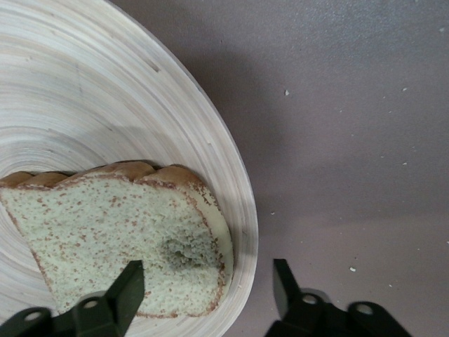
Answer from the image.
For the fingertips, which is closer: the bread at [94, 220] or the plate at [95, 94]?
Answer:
bread
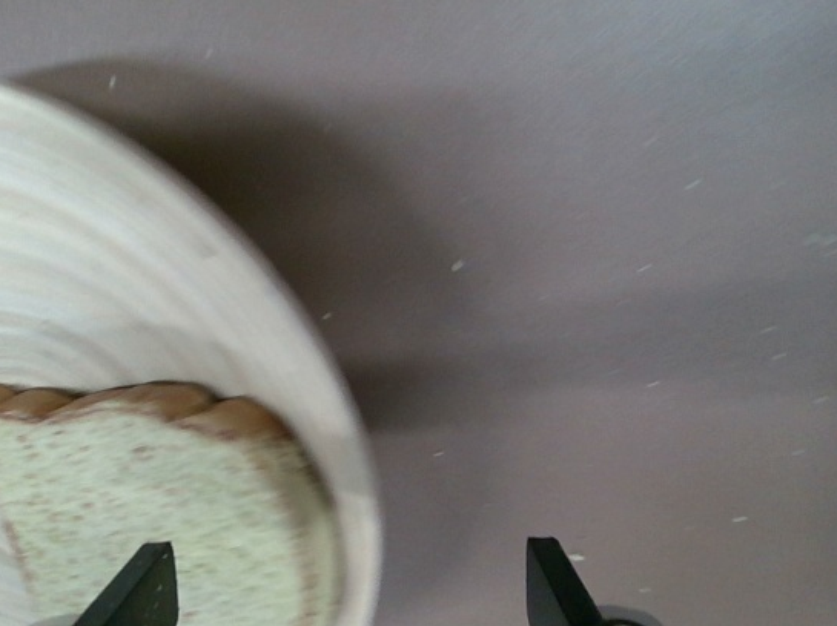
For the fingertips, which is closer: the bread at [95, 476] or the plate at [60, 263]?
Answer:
bread
